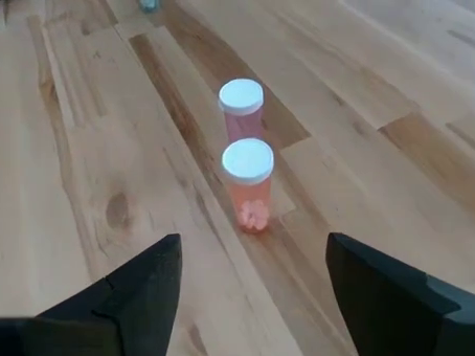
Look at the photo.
Query: In gripper-forward terms, how far away is the white cap at column 247, row 160 from the tips? [centimeters] Just the number.
Result: 7.1
Query: Determine how far the end effector tips are from the pink bottle at column 240, row 94. [centimeters] Just the number.
Result: 12.0
Query: Is the closest approach of the TCP's axis to the white cap at column 247, row 160 within 2 cm? True or false?
Result: true
